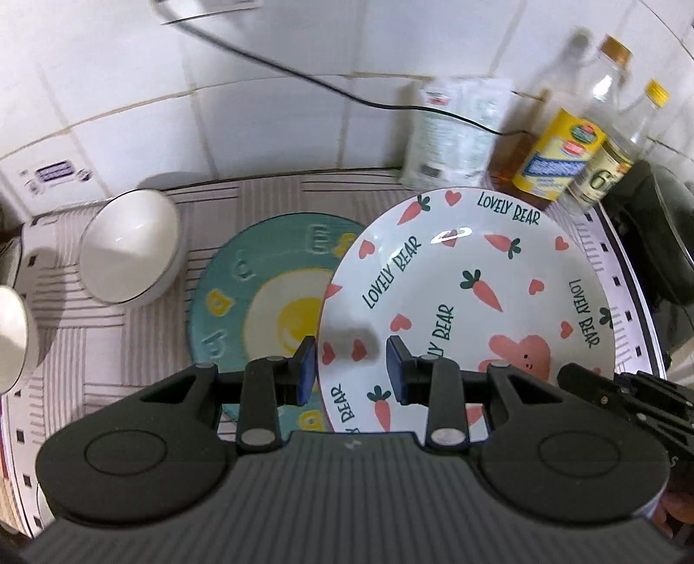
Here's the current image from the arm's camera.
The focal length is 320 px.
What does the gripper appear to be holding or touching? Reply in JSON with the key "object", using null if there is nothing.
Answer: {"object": "white plate with printed decorations"}
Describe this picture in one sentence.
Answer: A black two-fingered gripper is over a kitchen surface with plates, white bowls, bottles and a white pouch in front of a tiled wall.
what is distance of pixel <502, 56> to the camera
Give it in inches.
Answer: 9.9
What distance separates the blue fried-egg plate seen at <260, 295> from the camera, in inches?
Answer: 10.8
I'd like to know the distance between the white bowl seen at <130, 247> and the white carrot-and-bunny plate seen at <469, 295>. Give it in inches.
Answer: 12.8
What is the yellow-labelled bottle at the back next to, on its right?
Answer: Another bottle with a yellow cap
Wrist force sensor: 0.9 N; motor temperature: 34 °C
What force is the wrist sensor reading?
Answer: The wrist force sensor reads 0.9 N.
